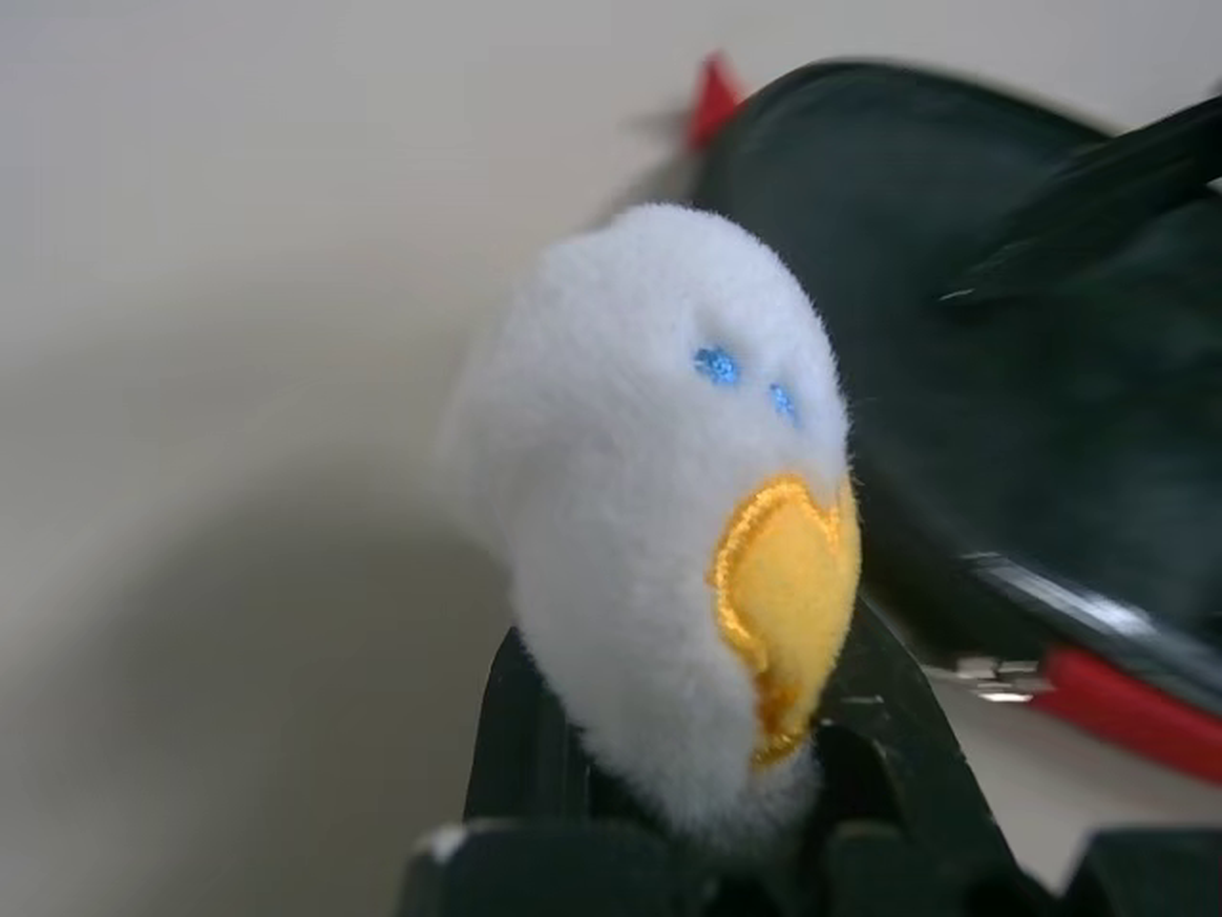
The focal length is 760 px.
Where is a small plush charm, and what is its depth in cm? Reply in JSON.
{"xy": [642, 438], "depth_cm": 6.0}
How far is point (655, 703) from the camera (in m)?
0.06
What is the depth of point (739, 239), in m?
0.08
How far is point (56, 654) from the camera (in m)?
0.10
